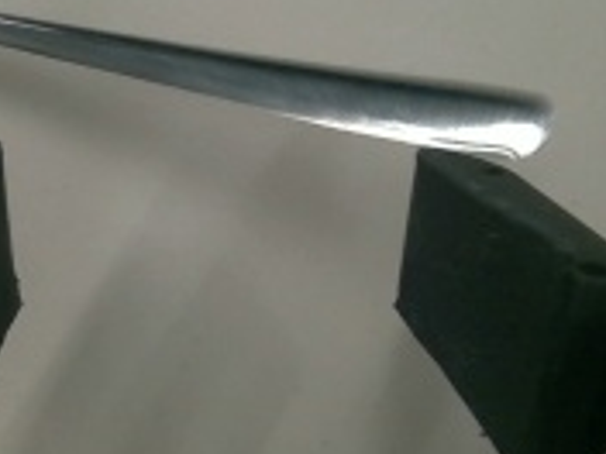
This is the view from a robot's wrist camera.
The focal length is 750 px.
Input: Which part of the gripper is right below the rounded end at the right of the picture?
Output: the right black finger
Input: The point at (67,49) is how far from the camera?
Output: 14.0 cm
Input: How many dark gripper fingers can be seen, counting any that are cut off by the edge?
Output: two
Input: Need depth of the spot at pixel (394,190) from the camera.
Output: 14.2 cm
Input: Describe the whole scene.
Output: A shiny, silver metal object, like the handle of a utensil, stretches from the left edge across the upper part of the view. Two dark gripper fingers show at the left and right edges. Behind them is a plain, pale grey surface with soft shadows.
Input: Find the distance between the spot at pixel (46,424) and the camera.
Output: 12.2 cm
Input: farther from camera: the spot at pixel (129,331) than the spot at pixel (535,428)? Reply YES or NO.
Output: YES
